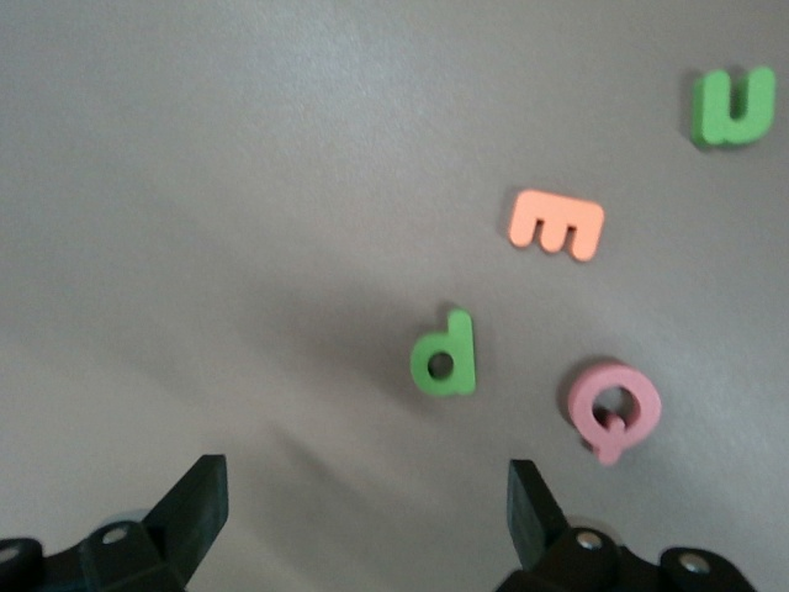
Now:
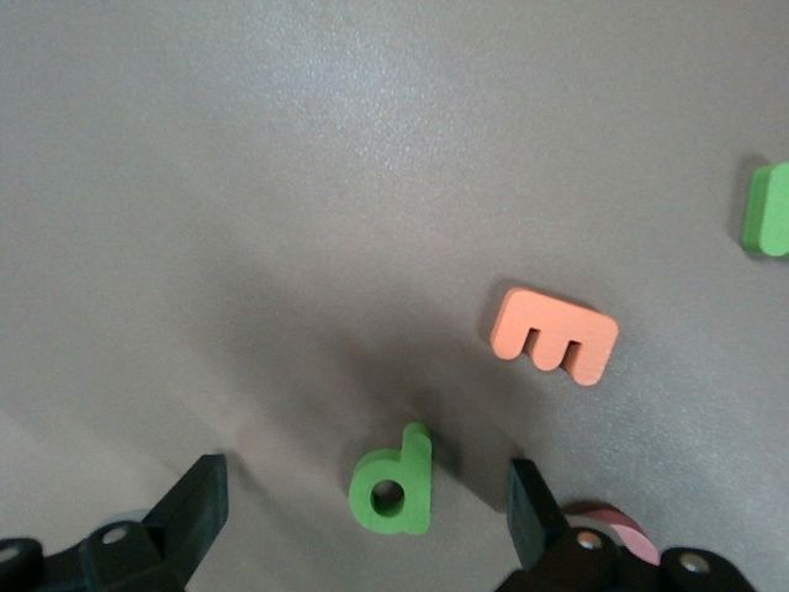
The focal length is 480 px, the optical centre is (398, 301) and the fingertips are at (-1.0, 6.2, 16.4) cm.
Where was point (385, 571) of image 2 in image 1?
[443, 430]
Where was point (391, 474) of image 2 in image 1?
[441, 346]
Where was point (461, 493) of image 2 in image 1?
[498, 360]
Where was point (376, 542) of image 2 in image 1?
[435, 405]
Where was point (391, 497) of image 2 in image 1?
[443, 366]
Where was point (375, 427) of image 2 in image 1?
[424, 316]
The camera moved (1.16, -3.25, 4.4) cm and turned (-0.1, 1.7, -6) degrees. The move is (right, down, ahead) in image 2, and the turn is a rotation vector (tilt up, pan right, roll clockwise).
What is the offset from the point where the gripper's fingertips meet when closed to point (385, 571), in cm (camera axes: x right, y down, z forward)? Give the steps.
In image 1: (443, 430)
Lens distortion: small
Without the rotation = (443, 430) rotated by (0.1, -1.7, 6) degrees = (415, 432)
Parallax in y = 432 - 571 = -139 px
Pixels from centre = 432 - 301 = 131 px
Depth = (focal length · move down - pixels from centre · move ahead) / parallax = (480 · (-3.25) - 131 · 4.4) / (-139) = (-1560 - 576.4) / (-139) = -2136.4 / (-139) = 15.4 cm
Right of the camera = (x - centre x) · depth / focal length = (385 - 398) · 15.4 / 480 = -0.4 cm
Down from the camera = (y - centre y) · depth / focal length = (571 - 301) · 15.4 / 480 = 8.7 cm
Offset = (right, down, depth) - fingertips = (-0.4, 8.7, 15.4) - (-1.0, 6.2, 16.4) = (0.6, 2.5, -1.0) cm
Between the fingers? no
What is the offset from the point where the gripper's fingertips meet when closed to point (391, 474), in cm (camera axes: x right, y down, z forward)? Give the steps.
In image 1: (441, 346)
Lens distortion: small
Without the rotation = (441, 346) rotated by (0.1, -1.7, 6) degrees = (422, 349)
Parallax in y = 349 - 474 = -125 px
Pixels from centre = 349 - 301 = 48 px
Depth = (focal length · move down - pixels from centre · move ahead) / parallax = (480 · (-3.25) - 48 · 4.4) / (-125) = (-1560 - 211.2) / (-125) = -1771.2 / (-125) = 14.2 cm
Right of the camera = (x - centre x) · depth / focal length = (391 - 398) · 14.2 / 480 = -0.2 cm
Down from the camera = (y - centre y) · depth / focal length = (474 - 301) · 14.2 / 480 = 5.1 cm
Offset = (right, down, depth) - fingertips = (-0.2, 5.1, 14.2) - (-1.0, 6.2, 16.4) = (0.8, -1.1, -2.2) cm
Between the fingers? maybe
